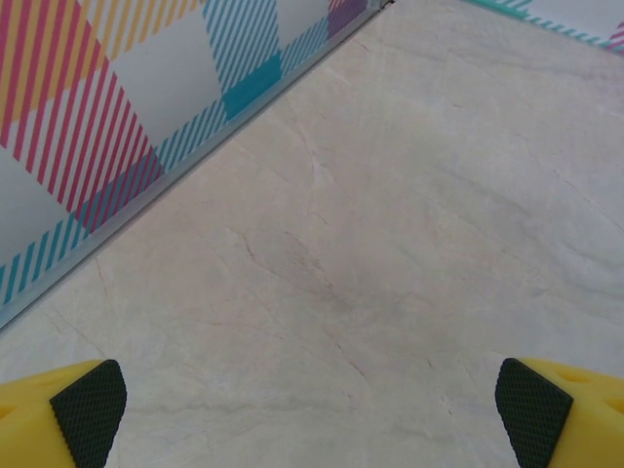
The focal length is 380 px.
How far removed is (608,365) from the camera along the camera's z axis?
0.225m

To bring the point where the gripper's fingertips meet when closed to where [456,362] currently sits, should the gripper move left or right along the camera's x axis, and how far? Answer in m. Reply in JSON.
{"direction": "right", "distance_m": 0.089}

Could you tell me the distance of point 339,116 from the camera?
0.334 metres

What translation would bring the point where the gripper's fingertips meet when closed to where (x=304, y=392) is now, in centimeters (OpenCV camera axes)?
(-0.2, 5.6, 13.0)

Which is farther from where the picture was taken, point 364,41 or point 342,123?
point 364,41

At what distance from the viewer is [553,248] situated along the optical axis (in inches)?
10.42

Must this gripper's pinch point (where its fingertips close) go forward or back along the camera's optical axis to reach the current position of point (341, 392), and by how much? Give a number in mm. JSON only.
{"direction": "forward", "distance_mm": 129}

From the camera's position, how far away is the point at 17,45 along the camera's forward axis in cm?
20.8

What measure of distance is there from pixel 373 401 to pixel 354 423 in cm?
1.7

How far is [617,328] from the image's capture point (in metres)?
0.236

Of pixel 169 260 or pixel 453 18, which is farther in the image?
pixel 453 18

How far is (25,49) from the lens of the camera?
0.213m

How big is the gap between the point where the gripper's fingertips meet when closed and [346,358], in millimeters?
146

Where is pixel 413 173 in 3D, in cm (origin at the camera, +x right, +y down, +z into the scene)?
(8.4, -4.9, 30.1)

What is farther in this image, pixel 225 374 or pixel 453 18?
pixel 453 18

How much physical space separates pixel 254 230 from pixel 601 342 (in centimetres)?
23.3

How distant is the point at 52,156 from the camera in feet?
0.864

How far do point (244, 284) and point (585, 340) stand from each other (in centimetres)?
21.7

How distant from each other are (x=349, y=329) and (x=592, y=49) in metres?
0.372

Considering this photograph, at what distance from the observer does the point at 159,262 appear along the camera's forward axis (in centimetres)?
26.7

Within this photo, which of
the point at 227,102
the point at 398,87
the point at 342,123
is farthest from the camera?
the point at 227,102

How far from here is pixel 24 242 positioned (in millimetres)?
280

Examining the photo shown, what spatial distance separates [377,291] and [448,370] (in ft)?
0.208

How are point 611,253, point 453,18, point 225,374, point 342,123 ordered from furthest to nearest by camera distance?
point 453,18
point 342,123
point 611,253
point 225,374

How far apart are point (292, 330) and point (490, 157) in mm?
210

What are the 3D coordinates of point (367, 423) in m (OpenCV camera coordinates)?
(0.034, 0.106, 0.213)

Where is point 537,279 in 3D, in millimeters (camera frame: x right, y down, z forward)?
(154, 29, 254)
